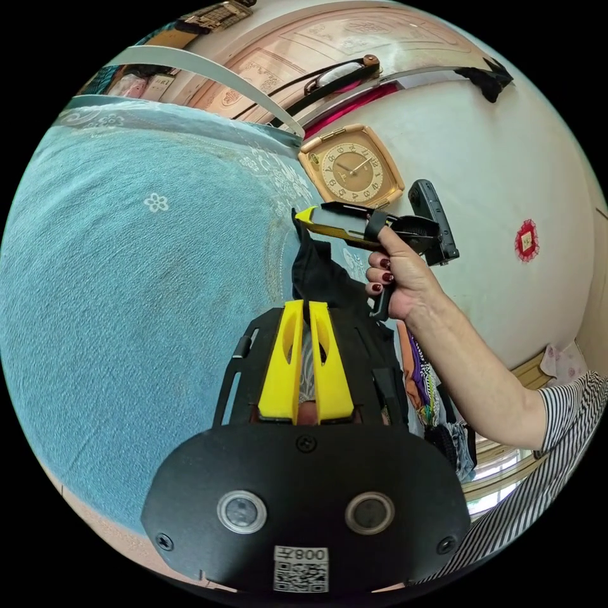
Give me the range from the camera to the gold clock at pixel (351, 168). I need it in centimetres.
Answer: 60.5 centimetres
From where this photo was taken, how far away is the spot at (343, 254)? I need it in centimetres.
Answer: 55.6 centimetres
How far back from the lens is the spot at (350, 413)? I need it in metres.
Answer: 0.061 metres
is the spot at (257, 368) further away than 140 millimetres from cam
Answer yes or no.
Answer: No
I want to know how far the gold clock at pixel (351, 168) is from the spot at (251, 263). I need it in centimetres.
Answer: 73.8 centimetres
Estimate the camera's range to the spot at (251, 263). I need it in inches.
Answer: 7.5 inches
